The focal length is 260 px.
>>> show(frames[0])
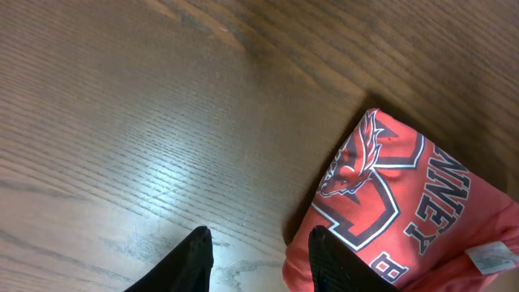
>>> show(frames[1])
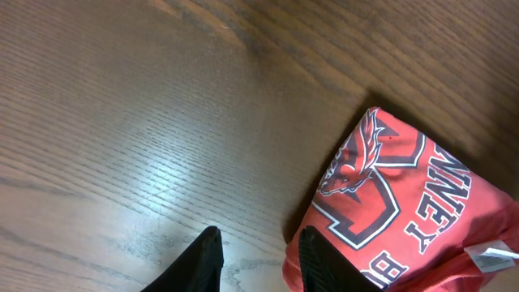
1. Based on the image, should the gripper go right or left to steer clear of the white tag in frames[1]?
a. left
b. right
a
